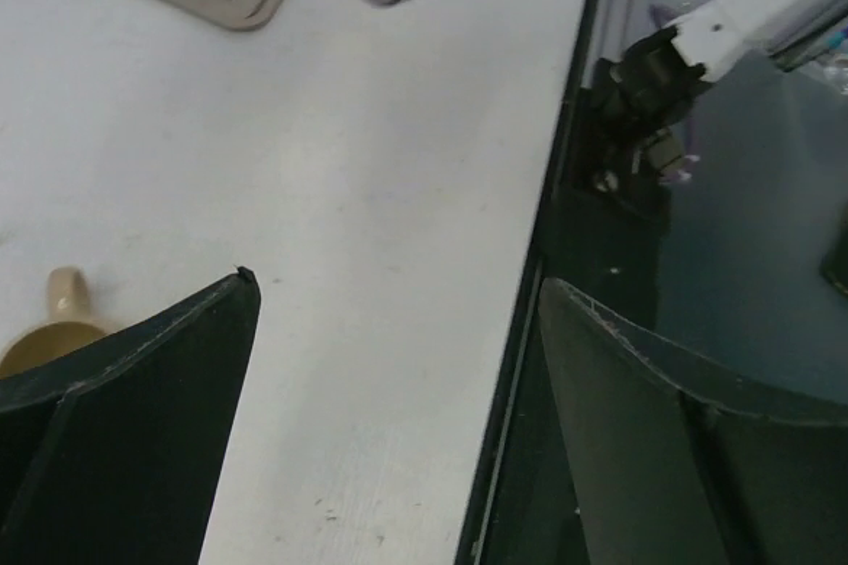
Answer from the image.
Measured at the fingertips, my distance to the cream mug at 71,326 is 0.326 m.
